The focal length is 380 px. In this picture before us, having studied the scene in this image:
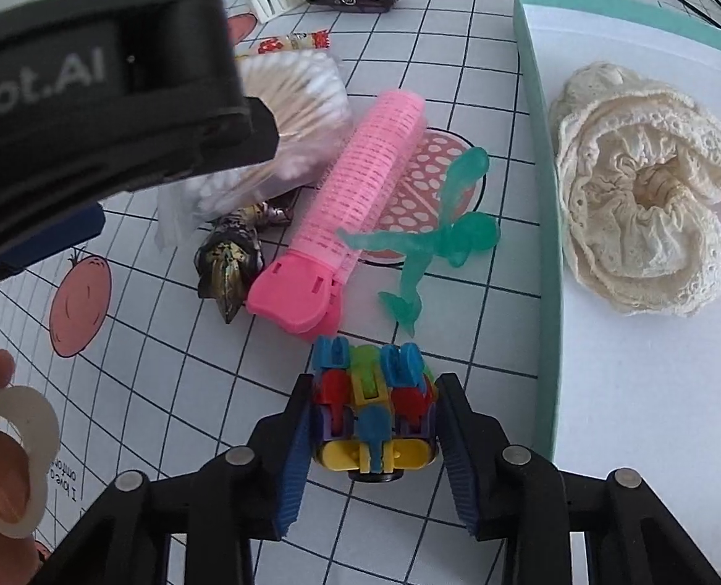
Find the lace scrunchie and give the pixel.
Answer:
(644, 226)

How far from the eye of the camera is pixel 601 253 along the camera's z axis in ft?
0.348

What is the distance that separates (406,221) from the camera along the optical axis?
0.151 metres

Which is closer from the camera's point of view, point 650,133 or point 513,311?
point 650,133

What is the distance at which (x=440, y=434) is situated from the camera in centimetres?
9.9

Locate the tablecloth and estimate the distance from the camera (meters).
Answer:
(168, 375), 0.157 meters

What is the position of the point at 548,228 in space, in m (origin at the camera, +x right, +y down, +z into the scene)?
(0.065, -0.022, 0.119)

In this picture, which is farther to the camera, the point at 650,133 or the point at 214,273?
the point at 214,273

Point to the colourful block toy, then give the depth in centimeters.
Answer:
(372,408), 9.5 centimeters

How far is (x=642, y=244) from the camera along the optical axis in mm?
93

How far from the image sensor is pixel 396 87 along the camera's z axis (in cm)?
17.3

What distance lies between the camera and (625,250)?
0.099m

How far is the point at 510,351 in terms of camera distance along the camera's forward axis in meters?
0.127

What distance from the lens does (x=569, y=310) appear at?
0.403ft

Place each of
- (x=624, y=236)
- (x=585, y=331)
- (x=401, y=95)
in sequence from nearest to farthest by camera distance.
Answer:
(x=624, y=236), (x=585, y=331), (x=401, y=95)

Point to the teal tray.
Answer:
(548, 318)

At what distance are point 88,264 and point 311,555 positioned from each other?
207 mm

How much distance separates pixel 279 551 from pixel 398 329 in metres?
0.103

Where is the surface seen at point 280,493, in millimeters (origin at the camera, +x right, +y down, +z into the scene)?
(-17, 42, 70)

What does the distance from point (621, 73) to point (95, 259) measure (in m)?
0.294

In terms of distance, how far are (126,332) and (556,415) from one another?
19.4 cm
